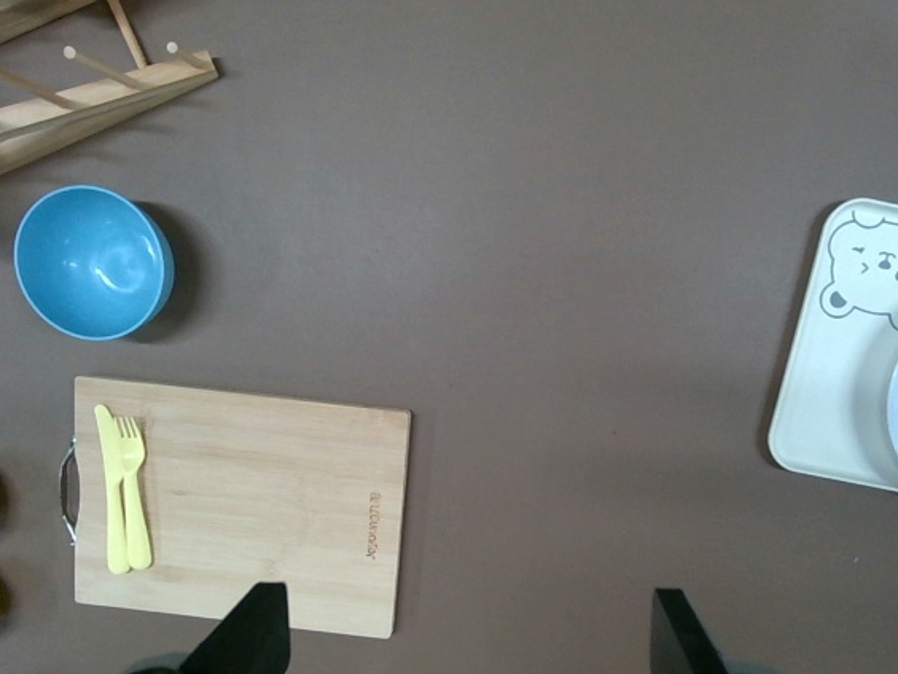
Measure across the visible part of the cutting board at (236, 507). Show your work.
Real span ~ 32.5 cm
Edge pixels: (80, 491), (400, 524)
Apparent span = sqrt((400 - 80)**2 + (524 - 491)**2) = 322 px
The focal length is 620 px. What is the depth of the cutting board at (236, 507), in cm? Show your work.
Distance = focal length * real span / apparent span = 620 * 32.5 / 322 = 62.6 cm
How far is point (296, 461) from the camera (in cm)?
60.7
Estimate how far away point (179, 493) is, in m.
0.613
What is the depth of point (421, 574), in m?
0.636
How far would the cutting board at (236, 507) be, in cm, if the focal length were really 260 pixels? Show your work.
Distance = focal length * real span / apparent span = 260 * 32.5 / 322 = 26.2 cm
